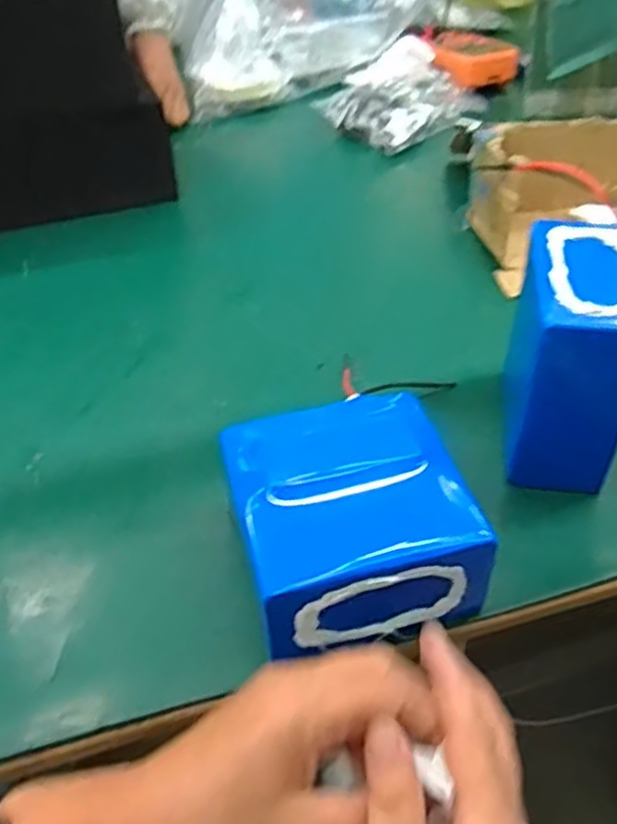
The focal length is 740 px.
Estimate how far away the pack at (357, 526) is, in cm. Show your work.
Opposite edges: (255, 592), (496, 534)
True size ≈ 16.1 cm
Size in the image = √((496 − 255)² + (592 − 534)²) = 248 px
Distance from the camera = focal length × true size ÷ size in the image = 740 × 16.1 ÷ 248 = 48.0 cm
